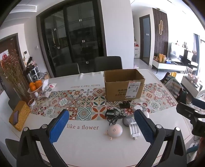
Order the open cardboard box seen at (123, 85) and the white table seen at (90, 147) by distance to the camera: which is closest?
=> white table
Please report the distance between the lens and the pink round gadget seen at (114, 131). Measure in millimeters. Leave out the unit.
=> 315
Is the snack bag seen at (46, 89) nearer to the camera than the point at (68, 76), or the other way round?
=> snack bag seen at (46, 89)
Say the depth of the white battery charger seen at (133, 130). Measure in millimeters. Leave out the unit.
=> 314
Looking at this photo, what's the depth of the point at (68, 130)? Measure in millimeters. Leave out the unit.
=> 363
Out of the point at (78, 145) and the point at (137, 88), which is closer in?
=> point at (78, 145)
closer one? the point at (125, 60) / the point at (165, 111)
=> point at (165, 111)
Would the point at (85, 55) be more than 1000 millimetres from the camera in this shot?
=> yep
